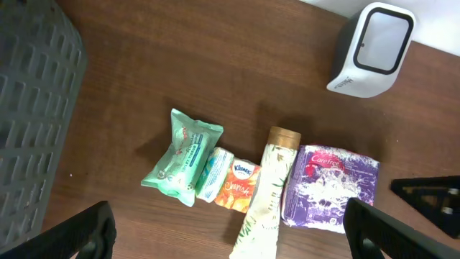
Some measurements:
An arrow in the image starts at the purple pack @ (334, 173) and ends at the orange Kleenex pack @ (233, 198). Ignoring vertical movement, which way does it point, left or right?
left
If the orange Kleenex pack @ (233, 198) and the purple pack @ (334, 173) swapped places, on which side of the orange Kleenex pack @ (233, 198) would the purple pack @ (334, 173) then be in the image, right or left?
left
